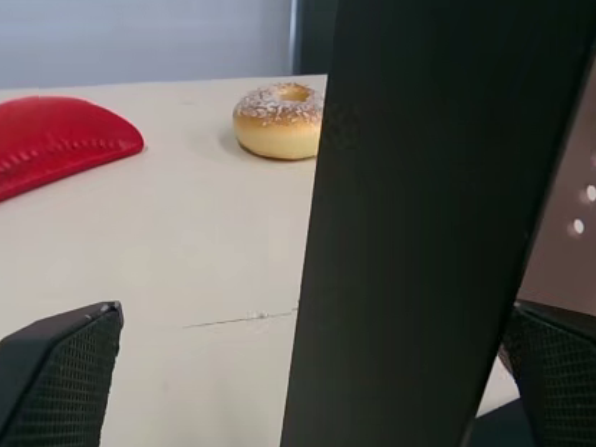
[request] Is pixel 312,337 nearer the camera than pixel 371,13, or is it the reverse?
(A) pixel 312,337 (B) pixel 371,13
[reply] (B) pixel 371,13
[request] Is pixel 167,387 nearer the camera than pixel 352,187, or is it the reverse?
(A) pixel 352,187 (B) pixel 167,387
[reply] (A) pixel 352,187
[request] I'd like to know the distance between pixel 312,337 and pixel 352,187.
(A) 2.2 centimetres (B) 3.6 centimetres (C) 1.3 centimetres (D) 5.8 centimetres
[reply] (B) 3.6 centimetres
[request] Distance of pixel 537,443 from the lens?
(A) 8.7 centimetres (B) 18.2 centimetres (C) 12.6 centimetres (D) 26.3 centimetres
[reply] (A) 8.7 centimetres
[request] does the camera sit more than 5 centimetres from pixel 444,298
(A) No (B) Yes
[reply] (B) Yes
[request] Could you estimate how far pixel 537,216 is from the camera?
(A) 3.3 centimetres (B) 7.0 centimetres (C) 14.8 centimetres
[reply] (B) 7.0 centimetres
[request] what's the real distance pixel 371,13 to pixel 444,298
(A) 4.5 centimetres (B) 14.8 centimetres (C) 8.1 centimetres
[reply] (A) 4.5 centimetres
